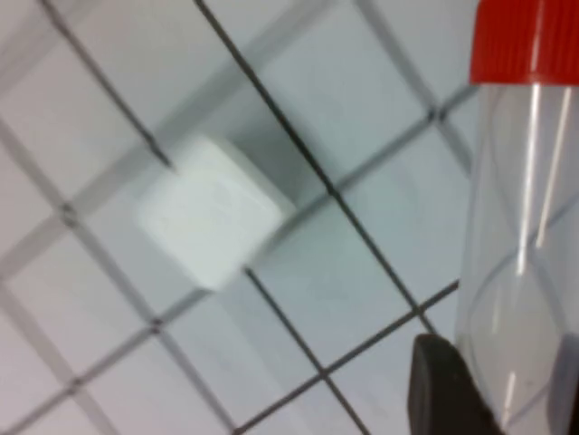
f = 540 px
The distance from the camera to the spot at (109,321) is two hundred twelve millimetres.
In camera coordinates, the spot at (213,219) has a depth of one hundred seventy-three millimetres.
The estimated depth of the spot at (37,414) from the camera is two hundred twenty millimetres.
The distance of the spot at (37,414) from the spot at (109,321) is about fifty millimetres.
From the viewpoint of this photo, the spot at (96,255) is two hundred nine millimetres away.
